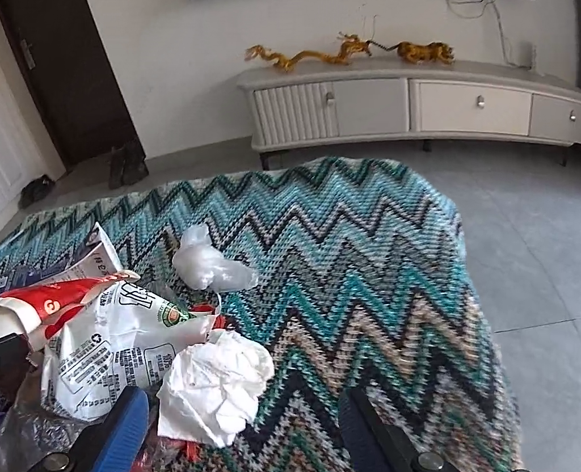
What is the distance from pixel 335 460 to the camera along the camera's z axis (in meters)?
0.147

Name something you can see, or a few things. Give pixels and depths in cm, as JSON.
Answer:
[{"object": "zigzag-covered worktop", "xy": [340, 270], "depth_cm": 25.6}, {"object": "crumpled white tissue", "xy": [218, 387], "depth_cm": 15.5}]

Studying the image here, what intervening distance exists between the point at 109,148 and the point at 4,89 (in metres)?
0.976

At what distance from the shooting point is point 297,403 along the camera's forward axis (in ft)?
0.579

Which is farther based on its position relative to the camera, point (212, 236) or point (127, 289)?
point (212, 236)

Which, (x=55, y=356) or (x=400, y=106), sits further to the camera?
(x=400, y=106)

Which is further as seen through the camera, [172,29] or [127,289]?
[172,29]

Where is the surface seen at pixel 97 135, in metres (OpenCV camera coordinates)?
(-1.323, -0.781, 2.156)

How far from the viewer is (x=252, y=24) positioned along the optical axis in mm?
1289

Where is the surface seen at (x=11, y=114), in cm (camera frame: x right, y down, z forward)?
(-188.6, -98.8, 178.2)

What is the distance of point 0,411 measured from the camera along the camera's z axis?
152 millimetres

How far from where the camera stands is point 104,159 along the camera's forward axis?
2.148m

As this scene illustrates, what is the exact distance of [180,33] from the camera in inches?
51.33

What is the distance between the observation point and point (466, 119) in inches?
50.72

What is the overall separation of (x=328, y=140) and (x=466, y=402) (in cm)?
128.8

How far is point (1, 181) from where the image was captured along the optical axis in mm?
1738

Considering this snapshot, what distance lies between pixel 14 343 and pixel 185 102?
5.203 ft

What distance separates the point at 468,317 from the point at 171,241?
0.267 meters
